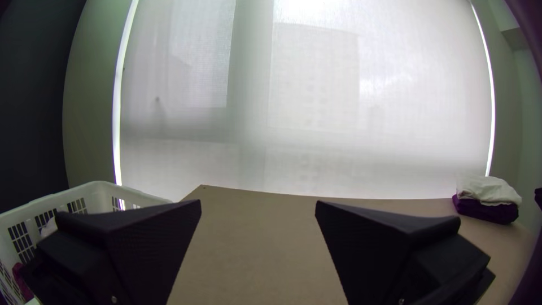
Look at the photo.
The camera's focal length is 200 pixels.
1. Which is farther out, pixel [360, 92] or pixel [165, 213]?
Between pixel [360, 92] and pixel [165, 213], the object deeper in the scene is pixel [360, 92].
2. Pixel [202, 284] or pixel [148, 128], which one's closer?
Checking pixel [148, 128] against pixel [202, 284], the one with less depth is pixel [202, 284].
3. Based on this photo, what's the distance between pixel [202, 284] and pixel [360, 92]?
The estimated distance from pixel [360, 92] to pixel [202, 284] is 25 in.
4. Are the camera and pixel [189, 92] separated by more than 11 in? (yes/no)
Yes.
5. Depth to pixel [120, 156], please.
The depth of pixel [120, 156] is 26 in.
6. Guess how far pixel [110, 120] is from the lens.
The range from the camera to pixel [110, 120] is 25 in.
